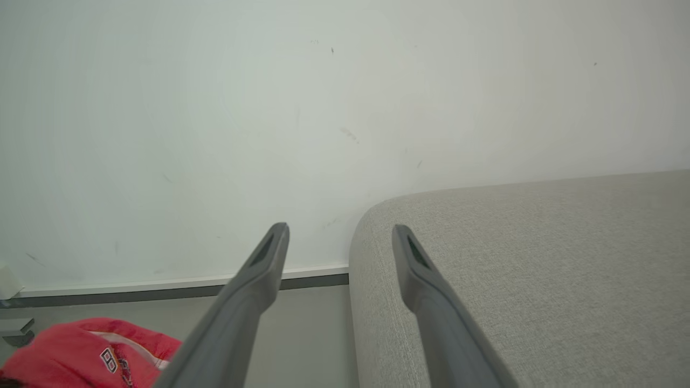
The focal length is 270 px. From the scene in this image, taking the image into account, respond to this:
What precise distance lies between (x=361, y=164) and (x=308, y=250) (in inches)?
11.01

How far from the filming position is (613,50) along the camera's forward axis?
0.51 m

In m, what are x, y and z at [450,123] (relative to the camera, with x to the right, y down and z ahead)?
(0.240, -0.204, 0.572)

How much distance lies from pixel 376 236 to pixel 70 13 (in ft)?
2.26

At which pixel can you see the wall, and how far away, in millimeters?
(215,108), 538 millimeters

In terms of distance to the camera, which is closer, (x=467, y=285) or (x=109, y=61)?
(x=467, y=285)

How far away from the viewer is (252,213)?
65.7cm

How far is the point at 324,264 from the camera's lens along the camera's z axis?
746mm

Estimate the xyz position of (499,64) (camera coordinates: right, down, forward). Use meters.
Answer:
(0.323, -0.309, 0.518)

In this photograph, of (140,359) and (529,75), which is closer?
(140,359)

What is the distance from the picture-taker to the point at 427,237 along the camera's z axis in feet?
1.17

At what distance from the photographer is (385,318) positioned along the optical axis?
0.29 metres

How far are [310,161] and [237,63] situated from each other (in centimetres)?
23.8

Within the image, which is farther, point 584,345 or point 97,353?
point 97,353

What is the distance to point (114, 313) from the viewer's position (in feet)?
2.37

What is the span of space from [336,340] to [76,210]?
28.40 inches

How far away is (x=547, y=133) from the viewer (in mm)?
589

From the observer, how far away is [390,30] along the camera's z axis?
48.5cm
